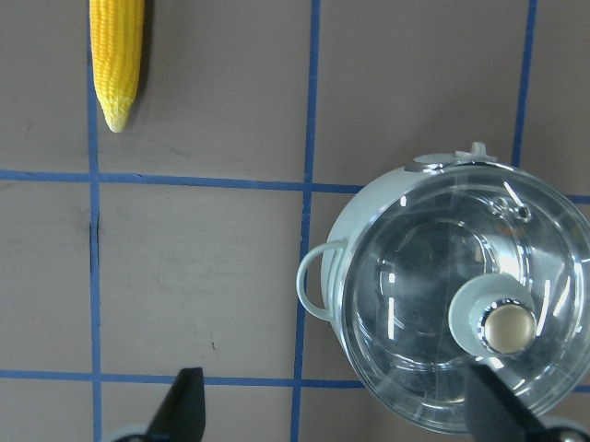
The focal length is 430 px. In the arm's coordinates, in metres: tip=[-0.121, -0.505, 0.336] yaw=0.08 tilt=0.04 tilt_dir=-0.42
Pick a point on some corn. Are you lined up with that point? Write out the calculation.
Corn: pixel (115, 18)
Where the gripper would land: (303, 256)
Offset right in the image ≈ -0.178 m
Offset up in the image ≈ 0.227 m
Image right, in the arm's axes = (cos(yaw), sin(yaw)) = (cos(0.08), sin(0.08)) = (0.997, 0.080)
Image up, in the arm's axes = (-sin(yaw), cos(yaw)) = (-0.080, 0.997)
Move = offset right × image right + offset up × image up = -0.178 × (0.997, 0.080) + 0.227 × (-0.080, 0.997) = (-0.196, 0.212) m
Target = tip + move = (-0.121, -0.505) + (-0.196, 0.212) = (-0.317, -0.293) m
Distance to move = √((-0.196)² + 0.212²) = 0.289 m
Lined up (within 0.02 m)? 0.289 ≥ 0.02, so no
